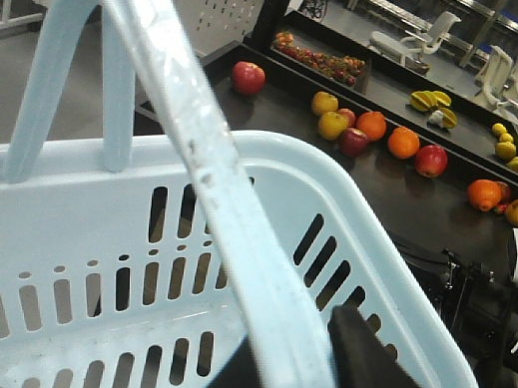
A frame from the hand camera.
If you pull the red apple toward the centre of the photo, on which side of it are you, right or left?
left
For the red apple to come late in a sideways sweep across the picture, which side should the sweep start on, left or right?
left
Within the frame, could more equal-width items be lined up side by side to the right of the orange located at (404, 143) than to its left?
no
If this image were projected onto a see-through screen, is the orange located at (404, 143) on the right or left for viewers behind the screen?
left
